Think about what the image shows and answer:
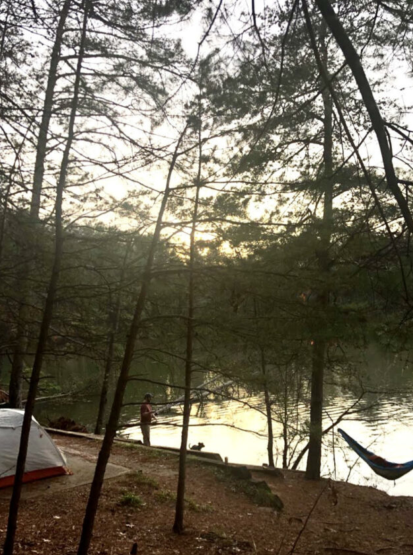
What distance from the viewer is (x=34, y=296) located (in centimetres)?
635

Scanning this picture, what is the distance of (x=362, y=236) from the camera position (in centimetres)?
303

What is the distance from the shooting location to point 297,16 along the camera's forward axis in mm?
2086

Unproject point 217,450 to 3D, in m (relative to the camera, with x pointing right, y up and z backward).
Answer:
(0.31, -5.10, -13.84)

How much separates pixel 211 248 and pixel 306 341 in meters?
2.38

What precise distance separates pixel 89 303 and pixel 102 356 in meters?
0.57

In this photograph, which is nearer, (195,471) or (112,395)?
(195,471)

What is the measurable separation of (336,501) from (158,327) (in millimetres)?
2441

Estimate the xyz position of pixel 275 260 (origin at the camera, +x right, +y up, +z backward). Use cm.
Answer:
(71, 17, -488)

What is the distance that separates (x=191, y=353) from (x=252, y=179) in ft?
8.56

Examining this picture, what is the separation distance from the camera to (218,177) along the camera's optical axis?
4.80 meters

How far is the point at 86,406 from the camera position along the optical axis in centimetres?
1923

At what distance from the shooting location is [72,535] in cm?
588

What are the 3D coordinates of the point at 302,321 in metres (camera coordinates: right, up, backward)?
(0.98, -0.46, -4.81)

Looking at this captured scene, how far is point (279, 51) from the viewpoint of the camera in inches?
103

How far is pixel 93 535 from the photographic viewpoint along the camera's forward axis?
231 inches

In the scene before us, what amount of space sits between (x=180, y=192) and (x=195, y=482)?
589cm

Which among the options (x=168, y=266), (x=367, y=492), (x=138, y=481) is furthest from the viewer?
(x=367, y=492)

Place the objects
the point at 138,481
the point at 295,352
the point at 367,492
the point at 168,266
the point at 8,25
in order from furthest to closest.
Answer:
the point at 367,492, the point at 138,481, the point at 295,352, the point at 168,266, the point at 8,25

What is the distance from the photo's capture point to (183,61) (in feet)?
11.9

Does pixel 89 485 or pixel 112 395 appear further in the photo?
pixel 112 395

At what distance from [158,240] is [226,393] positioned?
2123 millimetres

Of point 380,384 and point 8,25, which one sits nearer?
point 8,25
